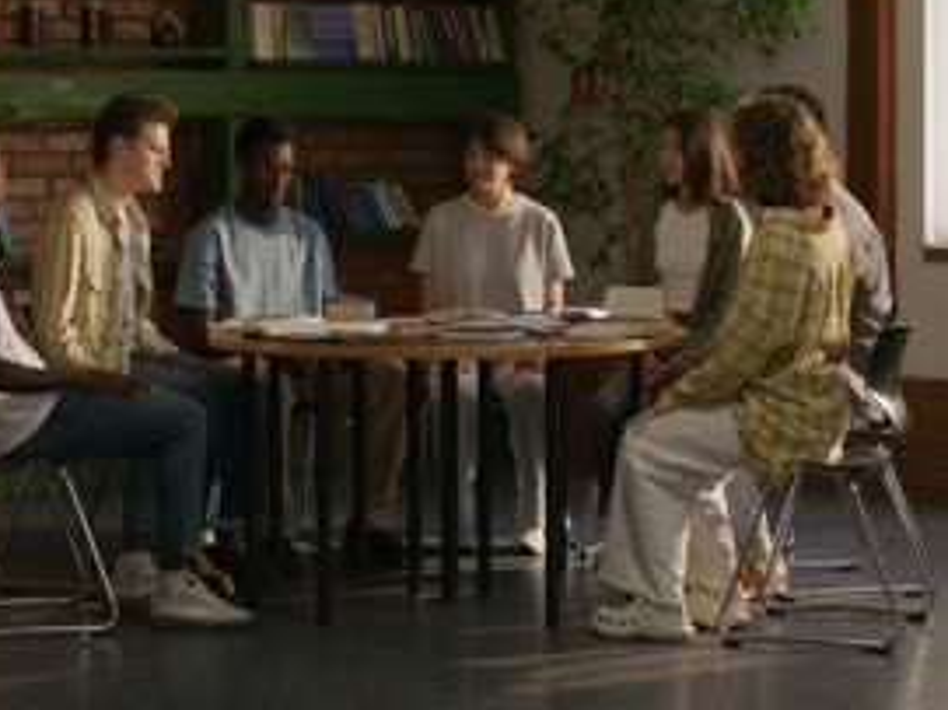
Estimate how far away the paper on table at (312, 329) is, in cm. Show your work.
Edges: (251, 327), (388, 327)
Actual span ≈ 36.9 cm
Span in pixels = 388 - 251 = 137 px
Focal length ≈ 2780 px
Depth = focal length * actual span / span in pixels = 2780 * 36.9 / 137 = 748.8 cm
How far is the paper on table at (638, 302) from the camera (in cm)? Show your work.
Edges: (604, 301), (664, 302)
Actual span ≈ 16.9 cm
Span in pixels = sqrt((664 - 604)^2 + (302 - 301)^2) = 60 px
Depth = focal length * actual span / span in pixels = 2780 * 16.9 / 60 = 783.0 cm
